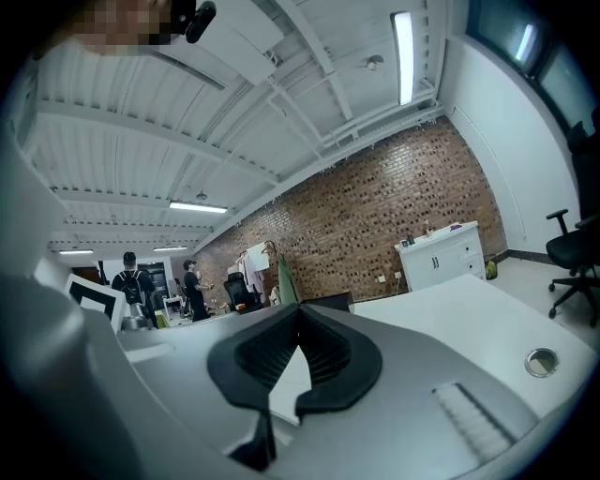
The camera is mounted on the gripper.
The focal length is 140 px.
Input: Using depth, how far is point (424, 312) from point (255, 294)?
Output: 263 cm.
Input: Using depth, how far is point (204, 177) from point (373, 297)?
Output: 343 cm.
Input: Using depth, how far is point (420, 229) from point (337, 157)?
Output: 170 cm.
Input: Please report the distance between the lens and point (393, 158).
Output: 175 cm.
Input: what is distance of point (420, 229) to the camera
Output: 160 cm.
